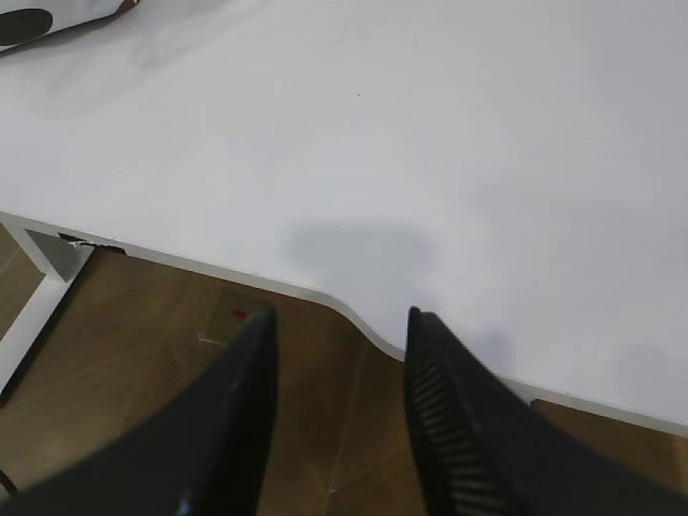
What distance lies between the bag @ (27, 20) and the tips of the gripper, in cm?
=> About 44.3 cm from the bag @ (27, 20).
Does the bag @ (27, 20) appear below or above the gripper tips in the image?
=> The bag @ (27, 20) appears above the gripper tips in the image.
